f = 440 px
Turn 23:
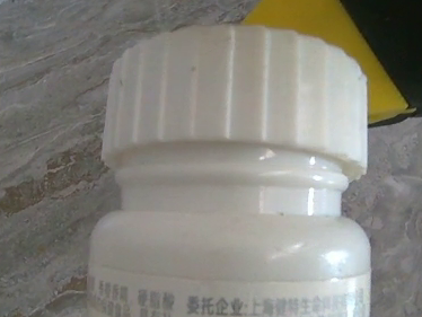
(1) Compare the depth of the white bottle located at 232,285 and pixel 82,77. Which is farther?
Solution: pixel 82,77
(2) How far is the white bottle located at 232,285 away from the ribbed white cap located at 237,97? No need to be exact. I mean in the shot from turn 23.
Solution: 1 in
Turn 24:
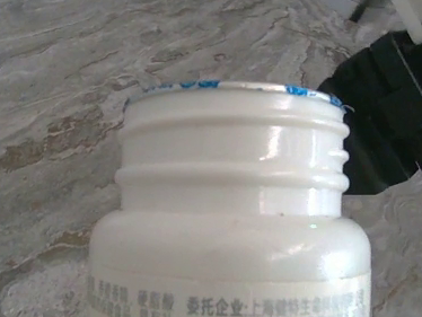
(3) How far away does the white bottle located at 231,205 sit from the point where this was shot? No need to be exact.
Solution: 2 in
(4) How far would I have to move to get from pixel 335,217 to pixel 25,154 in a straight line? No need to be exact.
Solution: 13 in
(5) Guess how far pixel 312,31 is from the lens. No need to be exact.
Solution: 20 in
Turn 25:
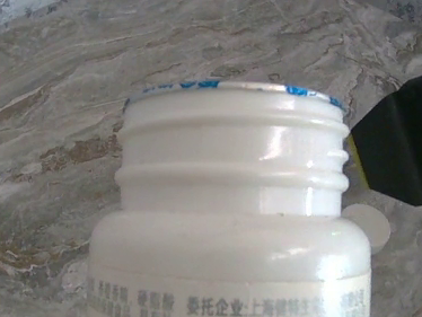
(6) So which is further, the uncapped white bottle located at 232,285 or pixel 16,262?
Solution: pixel 16,262
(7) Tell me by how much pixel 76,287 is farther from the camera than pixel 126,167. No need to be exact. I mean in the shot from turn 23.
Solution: 9 in
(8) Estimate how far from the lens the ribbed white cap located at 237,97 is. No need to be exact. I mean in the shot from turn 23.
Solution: 2 in
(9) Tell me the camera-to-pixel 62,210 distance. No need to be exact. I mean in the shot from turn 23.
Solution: 13 in
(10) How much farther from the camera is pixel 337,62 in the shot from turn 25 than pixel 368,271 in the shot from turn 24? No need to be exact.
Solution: 18 in
